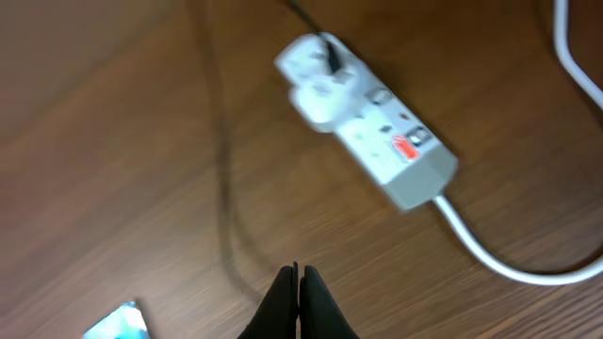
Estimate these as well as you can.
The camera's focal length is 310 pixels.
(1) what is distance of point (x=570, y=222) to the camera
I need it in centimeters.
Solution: 24.8
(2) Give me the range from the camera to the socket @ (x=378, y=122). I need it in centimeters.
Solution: 28.3
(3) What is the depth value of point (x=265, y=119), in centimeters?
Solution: 34.5
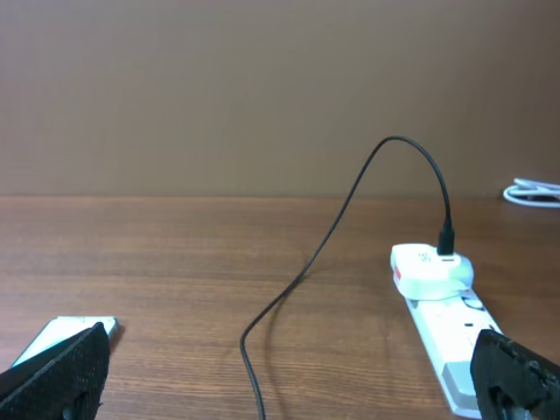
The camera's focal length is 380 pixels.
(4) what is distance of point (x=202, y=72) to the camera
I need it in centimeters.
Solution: 55.9
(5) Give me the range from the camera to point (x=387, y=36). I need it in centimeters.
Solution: 51.7
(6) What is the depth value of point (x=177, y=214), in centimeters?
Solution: 59.1
